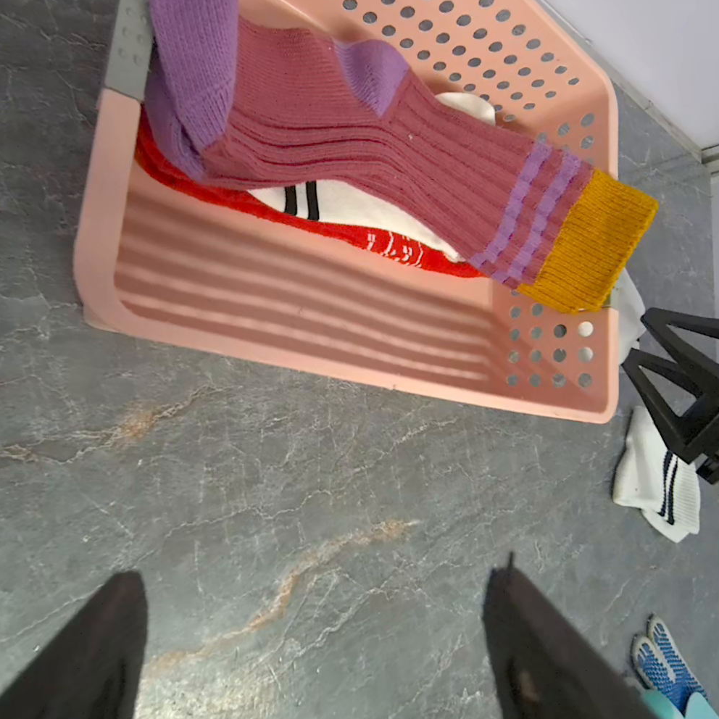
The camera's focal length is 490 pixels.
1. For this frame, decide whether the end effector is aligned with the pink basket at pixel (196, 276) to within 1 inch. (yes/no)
no
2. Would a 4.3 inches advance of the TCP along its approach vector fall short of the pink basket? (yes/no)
yes
